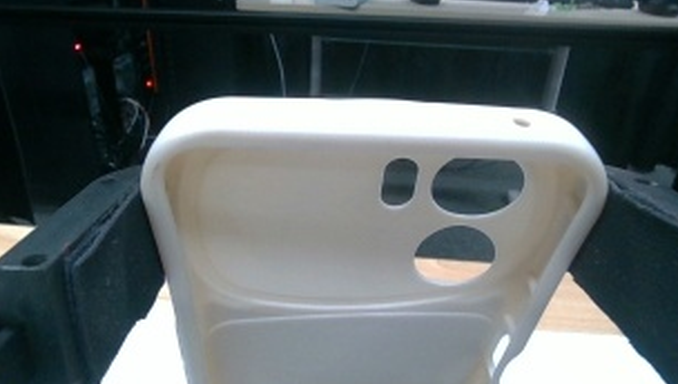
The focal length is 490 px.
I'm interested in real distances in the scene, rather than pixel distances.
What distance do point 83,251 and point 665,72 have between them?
2315mm

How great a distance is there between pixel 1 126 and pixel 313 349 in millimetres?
1476

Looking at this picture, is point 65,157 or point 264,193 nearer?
point 264,193

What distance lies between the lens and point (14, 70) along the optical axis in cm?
122.1

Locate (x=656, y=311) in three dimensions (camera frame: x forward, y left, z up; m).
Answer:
(0.080, -0.052, -0.019)

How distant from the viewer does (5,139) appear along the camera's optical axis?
4.185ft

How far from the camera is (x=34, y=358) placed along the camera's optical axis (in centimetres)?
6.8

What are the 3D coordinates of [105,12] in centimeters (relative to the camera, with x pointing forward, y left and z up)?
(97.5, 48.3, 37.2)

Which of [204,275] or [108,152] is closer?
[204,275]

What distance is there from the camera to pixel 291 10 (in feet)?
3.627

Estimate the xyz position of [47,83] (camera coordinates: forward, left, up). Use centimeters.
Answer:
(131.5, 81.4, 30.2)

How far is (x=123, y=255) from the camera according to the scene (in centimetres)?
8.0

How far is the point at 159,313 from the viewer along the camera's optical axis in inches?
13.38

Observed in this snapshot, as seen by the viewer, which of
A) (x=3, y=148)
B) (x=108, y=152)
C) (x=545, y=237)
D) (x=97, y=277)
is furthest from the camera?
(x=108, y=152)

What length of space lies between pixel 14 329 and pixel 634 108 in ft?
7.663

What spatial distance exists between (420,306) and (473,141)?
0.123 feet

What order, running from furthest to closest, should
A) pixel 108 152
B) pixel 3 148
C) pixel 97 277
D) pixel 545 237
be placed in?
pixel 108 152 → pixel 3 148 → pixel 545 237 → pixel 97 277

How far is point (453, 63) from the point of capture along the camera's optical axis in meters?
1.683

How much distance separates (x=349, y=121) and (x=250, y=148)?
16 millimetres

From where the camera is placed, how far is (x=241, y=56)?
163.3cm

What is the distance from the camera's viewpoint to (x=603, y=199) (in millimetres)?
86

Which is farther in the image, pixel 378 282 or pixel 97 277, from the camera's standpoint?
pixel 378 282

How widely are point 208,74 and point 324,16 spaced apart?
826mm
